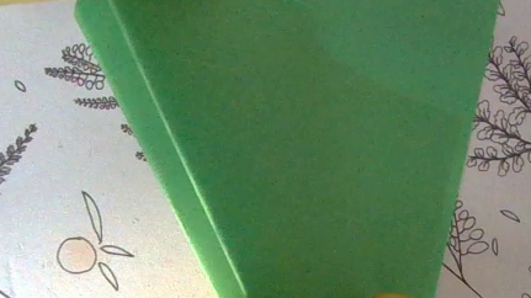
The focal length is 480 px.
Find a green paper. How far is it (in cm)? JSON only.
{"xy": [308, 74], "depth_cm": 8.6}
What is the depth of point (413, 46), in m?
0.10
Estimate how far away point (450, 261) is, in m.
0.11
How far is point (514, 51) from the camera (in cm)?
11.7
